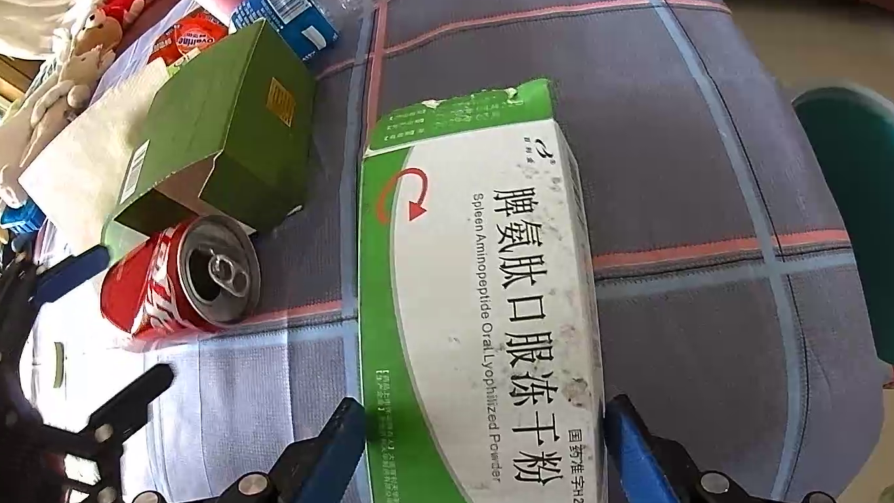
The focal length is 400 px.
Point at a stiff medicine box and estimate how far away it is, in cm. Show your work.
Location: (486, 331)
Edge pixels: (360, 342), (597, 322)
Span in the image = sqrt((597 - 360)**2 + (342 - 322)**2) = 238 px
True span ~ 7.1 cm
Distance = focal length * true span / span in the image = 400 * 7.1 / 238 = 11.9 cm
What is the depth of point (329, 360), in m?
0.161
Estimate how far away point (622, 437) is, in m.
0.095
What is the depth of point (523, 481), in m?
0.103
